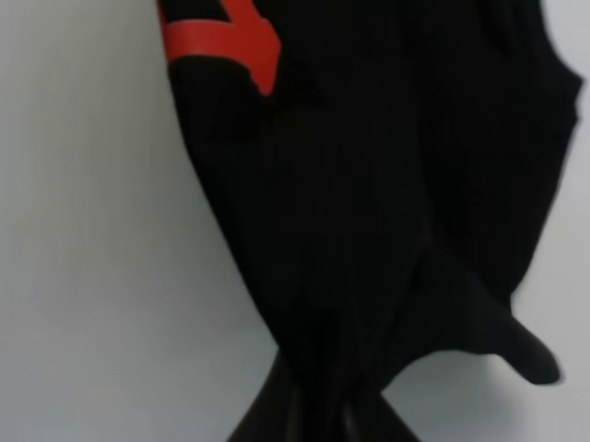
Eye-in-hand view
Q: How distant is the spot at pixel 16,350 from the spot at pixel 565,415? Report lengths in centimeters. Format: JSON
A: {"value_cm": 31.0}
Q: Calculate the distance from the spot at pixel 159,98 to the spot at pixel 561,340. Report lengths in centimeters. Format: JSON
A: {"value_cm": 26.2}
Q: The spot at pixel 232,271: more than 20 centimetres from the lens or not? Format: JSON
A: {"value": true}
